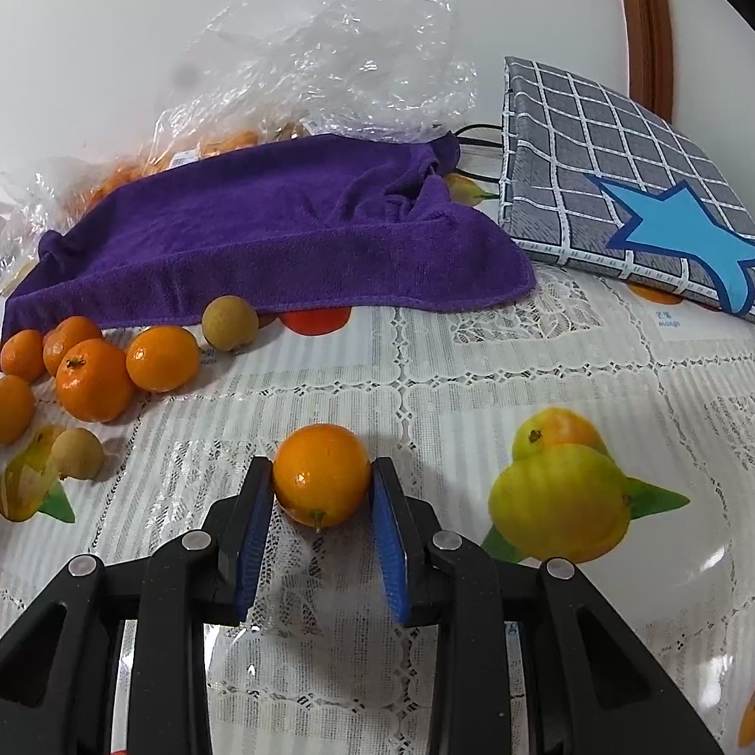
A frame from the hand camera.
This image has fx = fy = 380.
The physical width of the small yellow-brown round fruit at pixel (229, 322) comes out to 1.1 inches.
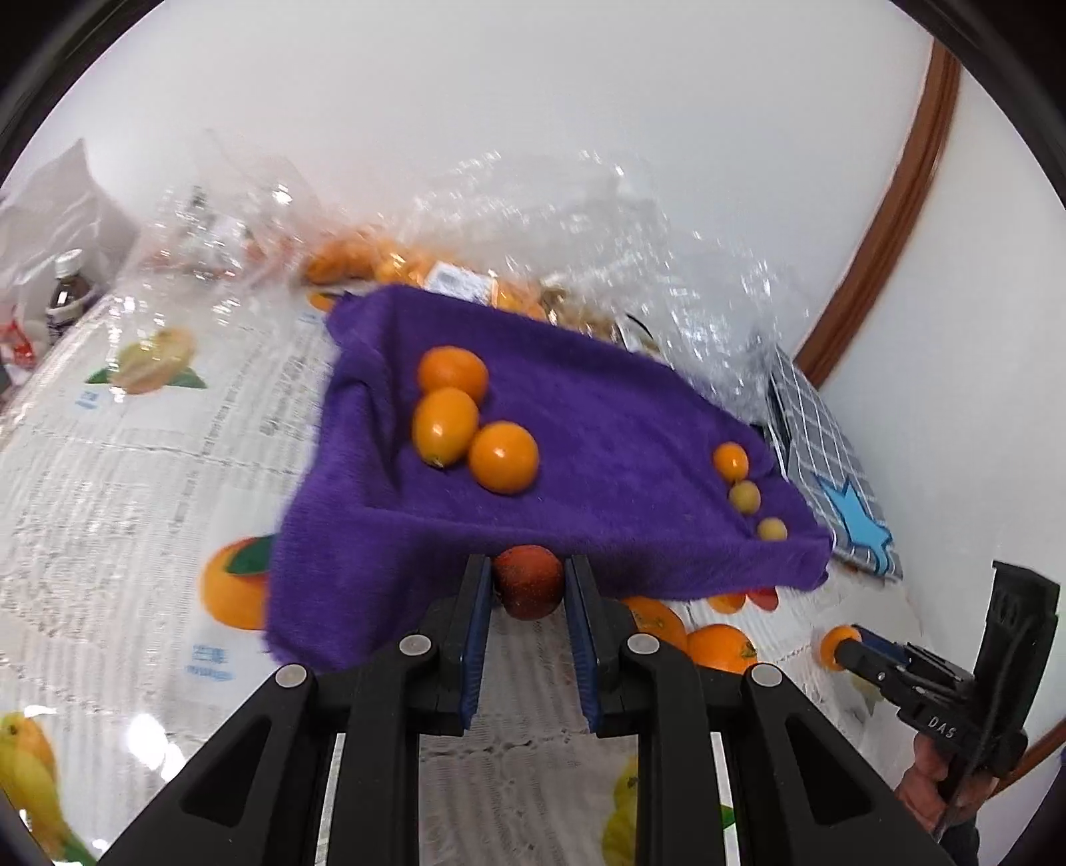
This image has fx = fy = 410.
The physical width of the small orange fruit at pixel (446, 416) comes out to 1.2 inches.
